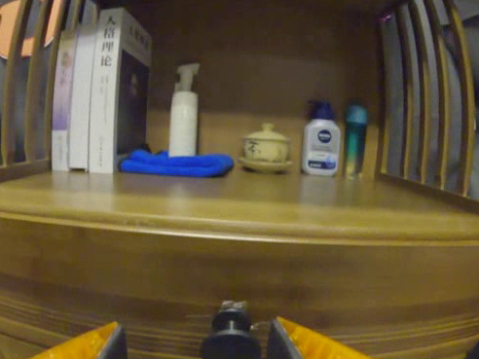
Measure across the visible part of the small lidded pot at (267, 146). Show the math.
Actual size ≈ 7.4 cm
Edges: (242, 148), (290, 148)
Size in the image = 290 - 242 = 48 px
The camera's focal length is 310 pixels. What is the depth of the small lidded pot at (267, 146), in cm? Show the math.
Distance = focal length × actual size / size in the image = 310 × 7.4 / 48 = 47.8 cm
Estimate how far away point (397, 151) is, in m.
0.443
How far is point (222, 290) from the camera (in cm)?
20.4
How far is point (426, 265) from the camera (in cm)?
18.4
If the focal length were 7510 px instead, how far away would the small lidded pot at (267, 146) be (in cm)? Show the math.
Distance = focal length × actual size / size in the image = 7510 × 7.4 / 48 = 1157.8 cm
